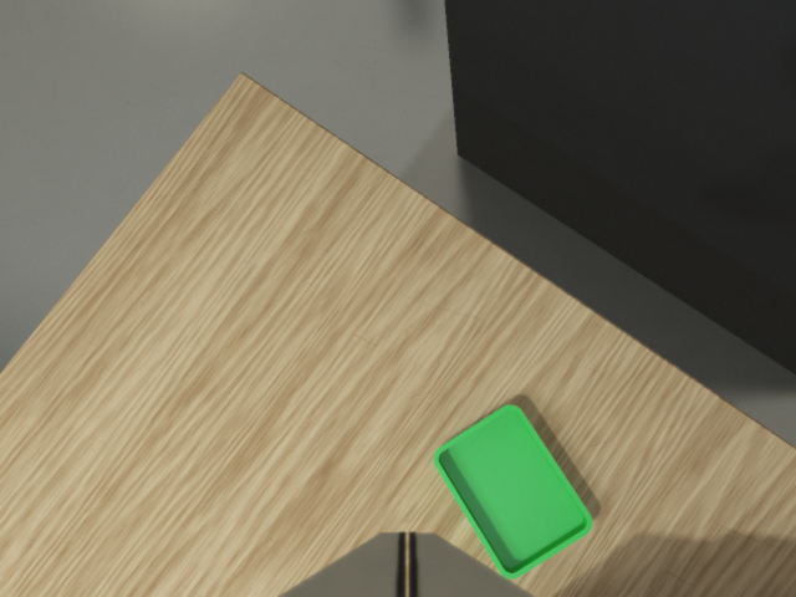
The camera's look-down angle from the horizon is 77°.
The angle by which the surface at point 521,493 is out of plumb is 90°.
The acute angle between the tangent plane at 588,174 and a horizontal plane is 90°.
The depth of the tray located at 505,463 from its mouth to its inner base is 1.6 centimeters.
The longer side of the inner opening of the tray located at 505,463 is 9.4 centimeters.
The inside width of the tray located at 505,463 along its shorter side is 6.7 centimeters.
